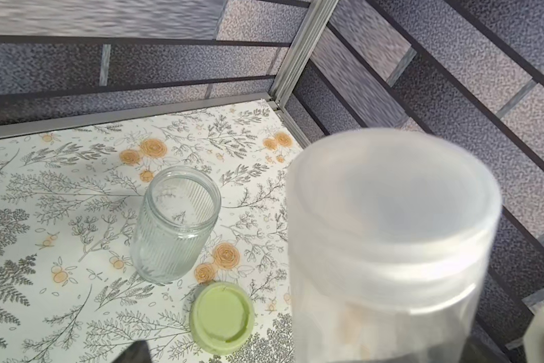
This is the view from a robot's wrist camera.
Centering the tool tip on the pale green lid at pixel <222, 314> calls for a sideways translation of 0.098 m to the left.
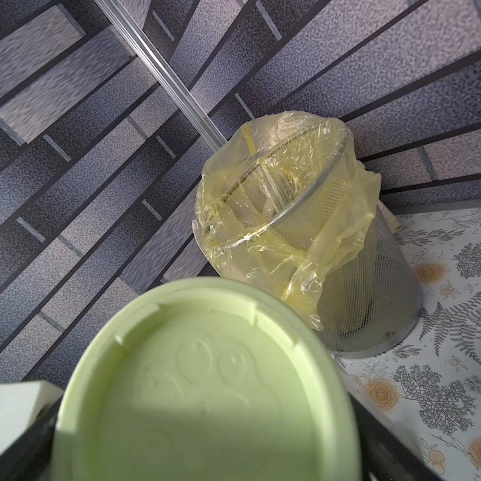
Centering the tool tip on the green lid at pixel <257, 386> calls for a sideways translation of 0.016 m to the right.
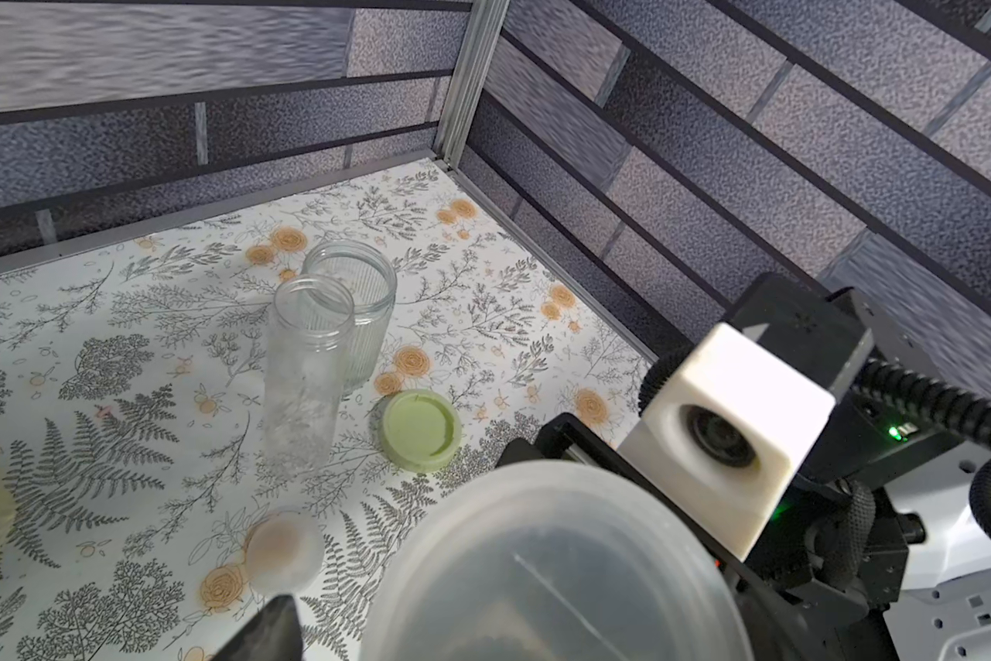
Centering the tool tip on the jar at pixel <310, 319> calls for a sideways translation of 0.134 m to the left.
